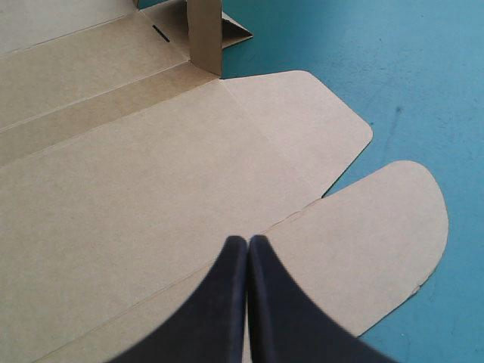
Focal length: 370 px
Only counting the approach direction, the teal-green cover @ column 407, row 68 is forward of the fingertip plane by 36 centimeters.
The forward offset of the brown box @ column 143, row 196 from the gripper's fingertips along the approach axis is 20 centimeters.
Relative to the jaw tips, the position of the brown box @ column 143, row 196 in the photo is higher.
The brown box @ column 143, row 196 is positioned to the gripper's left.
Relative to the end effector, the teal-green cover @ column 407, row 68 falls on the right.
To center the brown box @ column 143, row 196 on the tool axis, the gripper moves 9 centimeters to the left and 7 centimeters down.
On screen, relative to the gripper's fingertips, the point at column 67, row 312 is lower.
